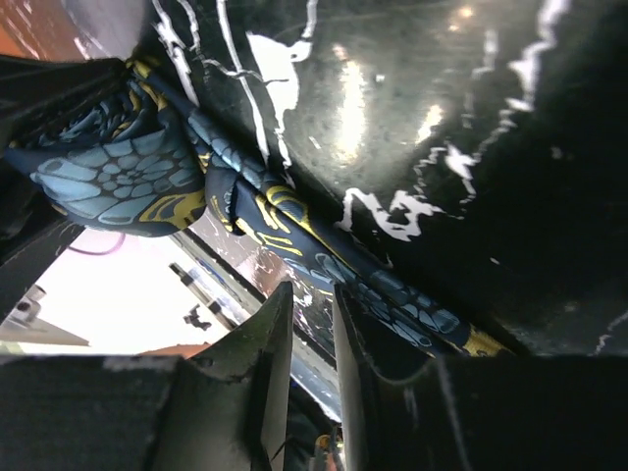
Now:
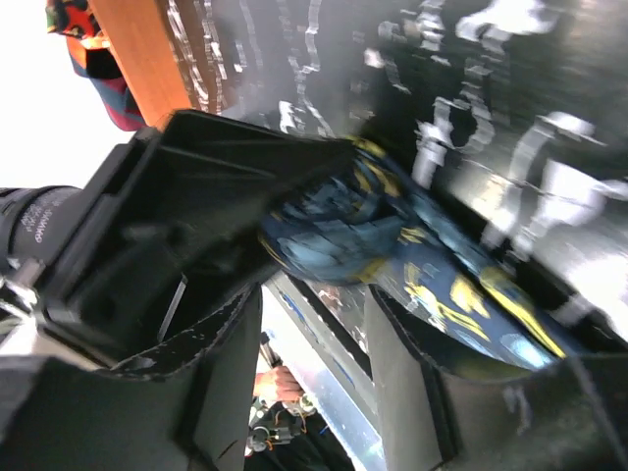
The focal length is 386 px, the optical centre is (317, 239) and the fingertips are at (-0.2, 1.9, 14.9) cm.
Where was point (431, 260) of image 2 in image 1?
[227, 189]
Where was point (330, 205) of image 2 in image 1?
[92, 131]
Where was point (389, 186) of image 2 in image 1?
[161, 105]
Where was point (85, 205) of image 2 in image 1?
out of view
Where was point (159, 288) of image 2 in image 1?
out of view
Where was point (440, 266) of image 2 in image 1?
[238, 192]
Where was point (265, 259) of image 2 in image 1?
[54, 213]
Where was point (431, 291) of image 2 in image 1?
[247, 223]
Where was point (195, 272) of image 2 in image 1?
out of view
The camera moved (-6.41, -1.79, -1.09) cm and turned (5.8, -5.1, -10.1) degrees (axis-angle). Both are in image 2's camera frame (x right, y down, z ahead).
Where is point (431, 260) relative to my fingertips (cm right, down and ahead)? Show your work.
Match in image 1: (227, 189)
Lens distortion: small
Without the rotation = (227, 189) rotated by (-5.8, 5.1, 10.1) degrees = (270, 217)
Parallax in x = 270 - 431 = -161 px
Pixels from centre = 270 - 317 = -47 px
Depth = (focal length × move right - pixels from centre × move ahead) / parallax = (386 × (-6.41) - (-47) × (-1.09)) / (-161) = (-2474.26 - 51.23) / (-161) = -2525.49 / (-161) = 15.7 cm
Right of the camera = (x - centre x) × depth / focal length = (431 - 317) × 15.7 / 386 = 4.6 cm
Down from the camera = (y - centre y) × depth / focal length = (260 - 239) × 15.7 / 386 = 0.9 cm
From the fingertips = (right, down, depth) - fingertips = (4.6, 0.9, 15.7) - (-0.2, 1.9, 14.9) = (4.8, -1.0, 0.8) cm
Between the fingers? maybe
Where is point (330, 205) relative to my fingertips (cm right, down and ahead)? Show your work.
Match in image 1: (92, 131)
Lens distortion: small
Without the rotation = (92, 131) rotated by (-5.8, 5.1, 10.1) degrees = (158, 144)
Parallax in x = 158 - 330 = -172 px
Pixels from centre = 158 - 317 = -159 px
Depth = (focal length × move right - pixels from centre × move ahead) / parallax = (386 × (-6.41) - (-159) × (-1.09)) / (-172) = (-2474.26 - 173.31) / (-172) = -2647.57 / (-172) = 15.4 cm
Right of the camera = (x - centre x) × depth / focal length = (330 - 317) × 15.4 / 386 = 0.5 cm
Down from the camera = (y - centre y) × depth / focal length = (205 - 239) × 15.4 / 386 = -1.4 cm
From the fingertips = (right, down, depth) - fingertips = (0.5, -1.4, 15.4) - (-0.2, 1.9, 14.9) = (0.7, -3.3, 0.5) cm
Between the fingers? no
